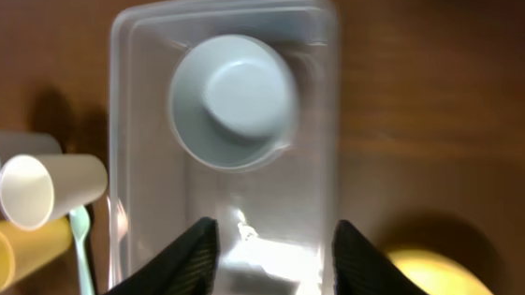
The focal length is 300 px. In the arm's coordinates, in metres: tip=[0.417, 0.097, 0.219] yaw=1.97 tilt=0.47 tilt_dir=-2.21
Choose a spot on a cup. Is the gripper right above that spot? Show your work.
Cup: pixel (49, 184)
Spot straight below the gripper: (329, 159)
Offset right in the image: about -0.308 m
Offset up in the image: about -0.032 m
Image right, in the arm's axes = (cos(yaw), sin(yaw)) = (cos(1.97), sin(1.97)) = (-0.389, 0.921)
Image up, in the arm's axes = (-sin(yaw), cos(yaw)) = (-0.921, -0.389)
Move = offset right * image right + offset up * image up = -0.308 * (-0.389, 0.921) + (-0.032) * (-0.921, -0.389) = (0.149, -0.271) m
Goal = tip + move = (0.417, 0.097) + (0.149, -0.271) = (0.566, -0.174) m
Distance to move = sqrt(0.149^2 + (-0.271)^2) = 0.309 m
Lined up (within 0.02 m)? 0.309 >= 0.02, so no
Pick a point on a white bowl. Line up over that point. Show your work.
White bowl: pixel (232, 105)
Spot straight below the gripper: (329, 159)
Offset right in the image: about -0.096 m
Offset up in the image: about 0.056 m
Image right, in the arm's axes = (cos(yaw), sin(yaw)) = (cos(1.97), sin(1.97)) = (-0.389, 0.921)
Image up, in the arm's axes = (-sin(yaw), cos(yaw)) = (-0.921, -0.389)
Move = offset right * image right + offset up * image up = -0.096 * (-0.389, 0.921) + 0.056 * (-0.921, -0.389) = (-0.014, -0.110) m
Goal = tip + move = (0.417, 0.097) + (-0.014, -0.110) = (0.403, -0.013) m
Distance to move = sqrt((-0.014)^2 + (-0.110)^2) = 0.111 m
Lined up before the move (within 0.02 m)? 0.111 >= 0.02, so no
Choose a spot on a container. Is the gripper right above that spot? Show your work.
Container: pixel (269, 201)
Spot straight below the gripper: (329, 159)
Offset right in the image: about -0.064 m
Offset up in the image: about -0.050 m
Image right, in the arm's axes = (cos(yaw), sin(yaw)) = (cos(1.97), sin(1.97)) = (-0.389, 0.921)
Image up, in the arm's axes = (-sin(yaw), cos(yaw)) = (-0.921, -0.389)
Move = offset right * image right + offset up * image up = -0.064 * (-0.389, 0.921) + (-0.050) * (-0.921, -0.389) = (0.071, -0.039) m
Goal = tip + move = (0.417, 0.097) + (0.071, -0.039) = (0.488, 0.058) m
Distance to move = sqrt(0.071^2 + (-0.039)^2) = 0.081 m
Lined up (within 0.02 m)? 0.081 >= 0.02, so no
